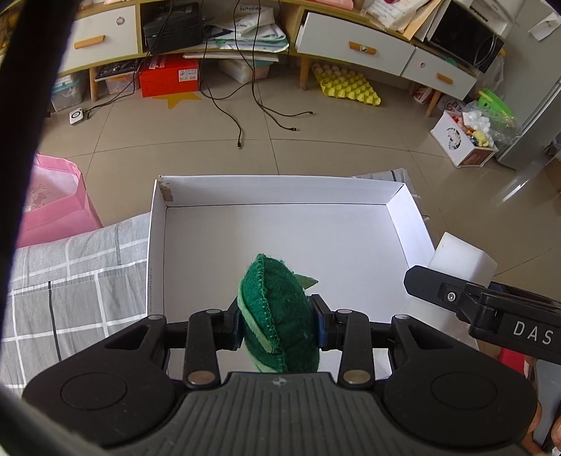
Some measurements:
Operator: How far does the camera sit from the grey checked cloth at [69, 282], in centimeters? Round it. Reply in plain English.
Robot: The camera sees the grey checked cloth at [69, 282] at a depth of 20 centimeters.
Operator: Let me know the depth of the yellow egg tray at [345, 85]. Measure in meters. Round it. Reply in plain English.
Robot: From the lens, the yellow egg tray at [345, 85] is about 1.10 meters away.
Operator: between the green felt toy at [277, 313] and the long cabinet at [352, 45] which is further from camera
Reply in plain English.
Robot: In this photo, of the green felt toy at [277, 313] and the long cabinet at [352, 45], the more distant one is the long cabinet.
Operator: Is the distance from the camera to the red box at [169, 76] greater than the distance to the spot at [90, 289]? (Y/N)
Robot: Y
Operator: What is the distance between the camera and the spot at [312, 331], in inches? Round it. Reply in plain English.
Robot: From where the picture was taken, the spot at [312, 331] is about 4 inches away.
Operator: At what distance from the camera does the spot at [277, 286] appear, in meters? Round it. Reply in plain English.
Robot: The spot at [277, 286] sits 0.12 meters from the camera.
